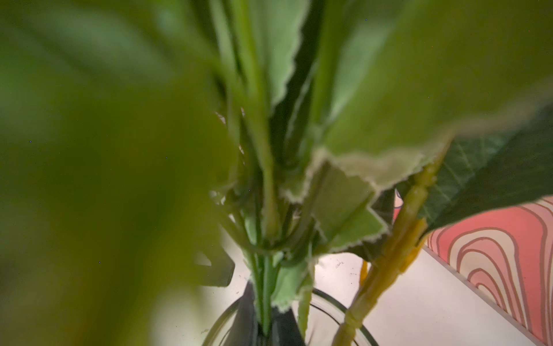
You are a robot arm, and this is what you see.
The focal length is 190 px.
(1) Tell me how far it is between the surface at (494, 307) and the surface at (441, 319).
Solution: 12.9 centimeters
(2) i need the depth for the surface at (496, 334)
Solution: 30.6 centimeters
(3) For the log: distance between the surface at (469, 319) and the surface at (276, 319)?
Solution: 45.6 centimeters
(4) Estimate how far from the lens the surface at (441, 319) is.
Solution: 31.7 centimeters
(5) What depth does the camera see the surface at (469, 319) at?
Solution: 32.0 centimeters
